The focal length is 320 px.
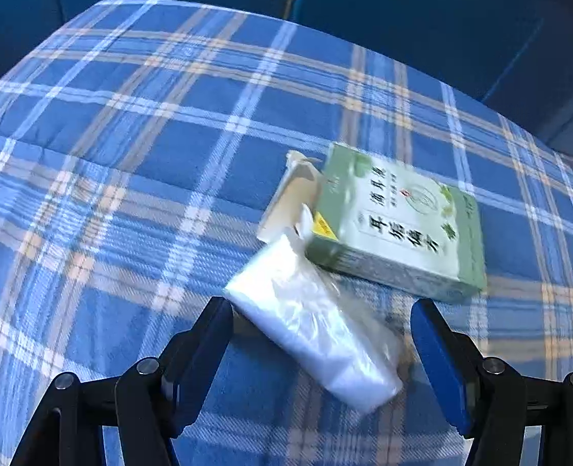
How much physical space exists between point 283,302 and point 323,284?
0.61 inches

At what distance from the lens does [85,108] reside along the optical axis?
0.544ft

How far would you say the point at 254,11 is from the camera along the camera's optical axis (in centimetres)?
39.1

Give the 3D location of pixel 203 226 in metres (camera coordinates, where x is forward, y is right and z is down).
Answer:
(0.144, -0.039, -0.003)

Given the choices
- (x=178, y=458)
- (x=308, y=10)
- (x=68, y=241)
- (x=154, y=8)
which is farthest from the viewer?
(x=308, y=10)

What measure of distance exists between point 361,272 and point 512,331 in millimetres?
103

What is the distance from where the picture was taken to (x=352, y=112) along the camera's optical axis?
0.643 ft

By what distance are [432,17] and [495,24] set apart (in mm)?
135

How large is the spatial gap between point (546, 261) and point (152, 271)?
24.4 cm

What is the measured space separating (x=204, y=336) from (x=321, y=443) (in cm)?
6.7

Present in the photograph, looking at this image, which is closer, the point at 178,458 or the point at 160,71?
the point at 178,458

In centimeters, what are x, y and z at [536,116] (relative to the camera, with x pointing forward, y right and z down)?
(59.9, 65.8, -30.9)

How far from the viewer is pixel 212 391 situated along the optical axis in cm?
11.2

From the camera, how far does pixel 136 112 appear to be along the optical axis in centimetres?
17.0

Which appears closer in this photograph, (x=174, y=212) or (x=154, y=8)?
(x=174, y=212)

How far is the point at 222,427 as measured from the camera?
0.106 meters

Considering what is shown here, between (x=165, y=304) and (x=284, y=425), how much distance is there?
0.069 m

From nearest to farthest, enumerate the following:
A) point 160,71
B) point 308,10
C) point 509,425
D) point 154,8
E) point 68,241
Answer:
1. point 509,425
2. point 68,241
3. point 160,71
4. point 154,8
5. point 308,10

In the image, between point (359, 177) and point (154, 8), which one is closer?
point (359, 177)

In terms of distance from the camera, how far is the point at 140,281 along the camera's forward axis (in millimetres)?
127

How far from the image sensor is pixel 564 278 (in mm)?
162

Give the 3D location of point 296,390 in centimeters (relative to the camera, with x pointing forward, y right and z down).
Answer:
(11.7, 0.3, 6.4)

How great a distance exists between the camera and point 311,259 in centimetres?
13.1
